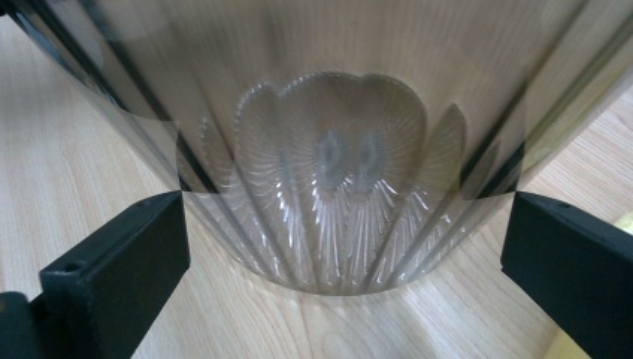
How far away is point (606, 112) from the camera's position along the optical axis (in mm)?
210

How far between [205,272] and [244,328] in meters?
0.036

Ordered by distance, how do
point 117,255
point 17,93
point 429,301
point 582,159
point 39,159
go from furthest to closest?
point 17,93 > point 39,159 > point 582,159 > point 429,301 > point 117,255

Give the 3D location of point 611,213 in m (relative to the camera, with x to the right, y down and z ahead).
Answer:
(0.157, 0.018, 0.171)

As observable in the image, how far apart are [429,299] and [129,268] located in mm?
133

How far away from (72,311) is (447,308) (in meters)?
0.145

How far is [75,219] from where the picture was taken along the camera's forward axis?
0.192 meters

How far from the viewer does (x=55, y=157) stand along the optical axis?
0.221 meters

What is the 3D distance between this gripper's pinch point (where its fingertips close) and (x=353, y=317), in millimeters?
70

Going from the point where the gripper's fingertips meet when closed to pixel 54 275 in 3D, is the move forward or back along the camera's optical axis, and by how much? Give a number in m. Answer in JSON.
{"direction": "back", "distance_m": 0.060}

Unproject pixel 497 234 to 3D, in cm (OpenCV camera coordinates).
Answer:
(9.5, 2.9, 16.9)

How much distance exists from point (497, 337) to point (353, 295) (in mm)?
65

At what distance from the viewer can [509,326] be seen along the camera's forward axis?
144 millimetres

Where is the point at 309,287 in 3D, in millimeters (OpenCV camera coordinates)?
(-3, 53, 160)

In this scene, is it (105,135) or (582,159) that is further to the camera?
(105,135)

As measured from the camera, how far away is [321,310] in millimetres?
154

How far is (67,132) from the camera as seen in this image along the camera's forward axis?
9.23 inches

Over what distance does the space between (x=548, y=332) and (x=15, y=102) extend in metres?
0.384

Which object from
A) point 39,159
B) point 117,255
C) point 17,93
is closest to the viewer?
point 117,255

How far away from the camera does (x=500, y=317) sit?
5.77 inches

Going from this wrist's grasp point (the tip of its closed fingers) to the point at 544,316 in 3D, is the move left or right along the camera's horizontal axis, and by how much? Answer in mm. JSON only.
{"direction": "right", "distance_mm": 94}

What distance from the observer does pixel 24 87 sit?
0.269m

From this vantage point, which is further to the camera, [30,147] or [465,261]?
[30,147]

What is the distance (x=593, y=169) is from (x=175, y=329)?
9.55 inches

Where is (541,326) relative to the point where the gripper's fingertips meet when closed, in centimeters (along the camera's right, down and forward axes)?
(9.2, 5.9, 3.1)

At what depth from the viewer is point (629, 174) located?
18.3 cm
